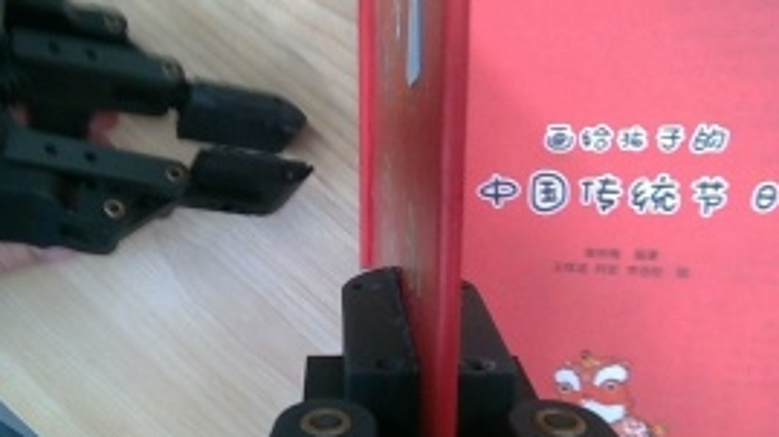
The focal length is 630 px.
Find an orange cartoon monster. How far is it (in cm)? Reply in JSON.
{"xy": [595, 377], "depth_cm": 23.0}
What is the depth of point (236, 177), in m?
0.197
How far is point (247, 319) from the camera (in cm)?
26.3
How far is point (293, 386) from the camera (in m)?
0.265
